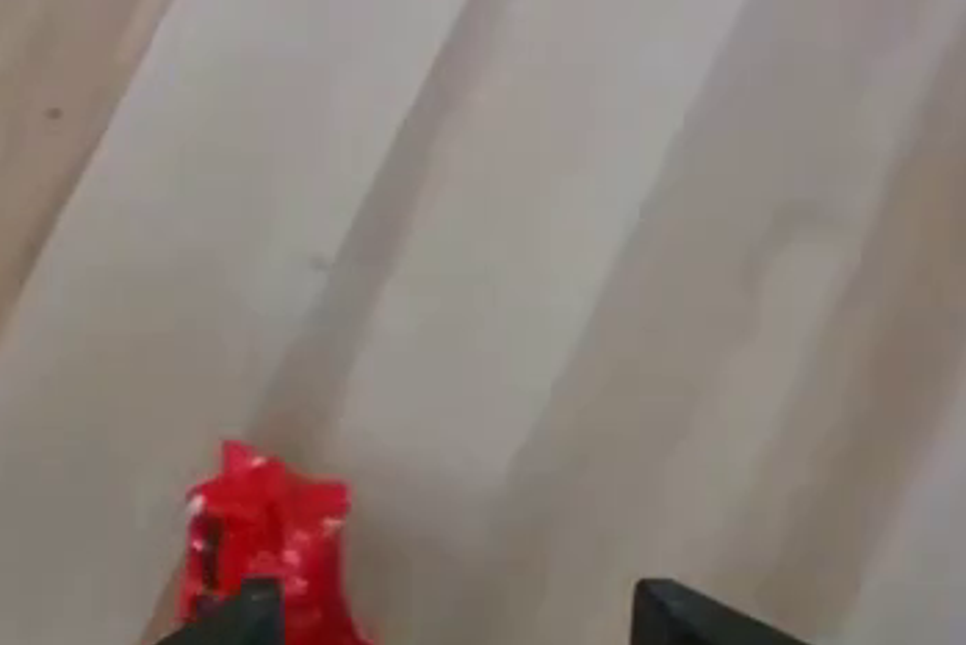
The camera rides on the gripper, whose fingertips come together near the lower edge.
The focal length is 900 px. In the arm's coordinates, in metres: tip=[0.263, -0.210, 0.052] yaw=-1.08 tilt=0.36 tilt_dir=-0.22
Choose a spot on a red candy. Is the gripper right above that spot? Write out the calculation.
Red candy: at (267, 516)
Where the gripper would land: (365, 542)
Offset right in the image ≈ -0.020 m
Offset up in the image ≈ 0.007 m
Image right, in the arm's axes = (cos(yaw), sin(yaw)) = (cos(-1.08), sin(-1.08)) = (0.471, -0.882)
Image up, in the arm's axes = (-sin(yaw), cos(yaw)) = (0.882, 0.471)
Move = offset right × image right + offset up × image up = -0.020 × (0.471, -0.882) + 0.007 × (0.882, 0.471) = (-0.003, 0.021) m
Goal = tip + move = (0.263, -0.210) + (-0.003, 0.021) = (0.260, -0.189) m
Distance to move = √((-0.003)² + 0.021²) = 0.021 m
Lined up (within 0.02 m)? 0.021 ≥ 0.02, so no
